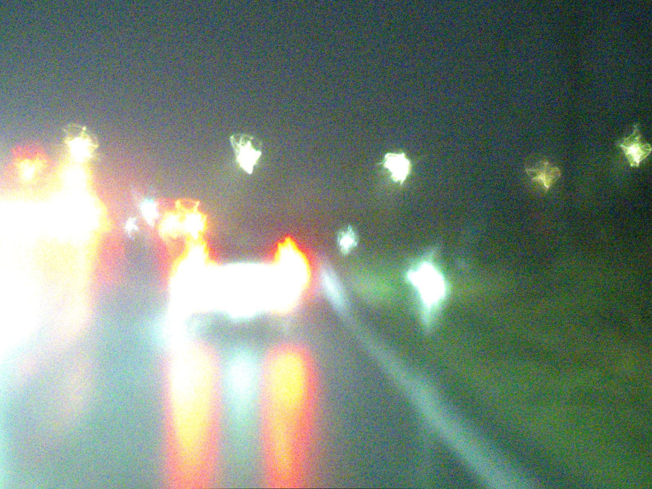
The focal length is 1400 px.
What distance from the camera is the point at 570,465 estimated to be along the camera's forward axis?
9.56 m

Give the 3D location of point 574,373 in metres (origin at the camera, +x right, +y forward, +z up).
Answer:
(2.69, 15.19, -1.39)

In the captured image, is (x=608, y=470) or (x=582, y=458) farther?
(x=582, y=458)

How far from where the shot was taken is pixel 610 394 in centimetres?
1360

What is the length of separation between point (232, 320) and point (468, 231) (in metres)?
30.0

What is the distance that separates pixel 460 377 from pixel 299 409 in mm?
3443

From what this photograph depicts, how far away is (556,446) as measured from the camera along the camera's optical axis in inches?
408

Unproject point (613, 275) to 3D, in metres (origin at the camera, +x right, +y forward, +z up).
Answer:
(6.60, 32.22, -0.71)

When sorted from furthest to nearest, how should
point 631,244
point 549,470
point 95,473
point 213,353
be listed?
1. point 631,244
2. point 213,353
3. point 549,470
4. point 95,473

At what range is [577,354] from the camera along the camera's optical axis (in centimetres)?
1733

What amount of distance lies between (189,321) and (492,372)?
4664mm

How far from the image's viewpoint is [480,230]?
154 feet

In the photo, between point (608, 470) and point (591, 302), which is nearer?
point (608, 470)

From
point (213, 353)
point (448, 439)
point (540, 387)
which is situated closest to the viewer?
point (448, 439)

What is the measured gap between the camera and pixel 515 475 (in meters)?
8.79

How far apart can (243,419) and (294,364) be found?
97 cm

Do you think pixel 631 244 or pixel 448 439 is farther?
pixel 631 244

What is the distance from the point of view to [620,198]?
35.4m

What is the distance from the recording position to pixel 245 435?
17918mm

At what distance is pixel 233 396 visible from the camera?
1787 cm

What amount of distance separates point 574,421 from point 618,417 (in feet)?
1.37

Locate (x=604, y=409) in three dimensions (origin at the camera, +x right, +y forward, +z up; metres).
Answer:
(2.49, 12.55, -1.47)

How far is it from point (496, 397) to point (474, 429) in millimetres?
2878
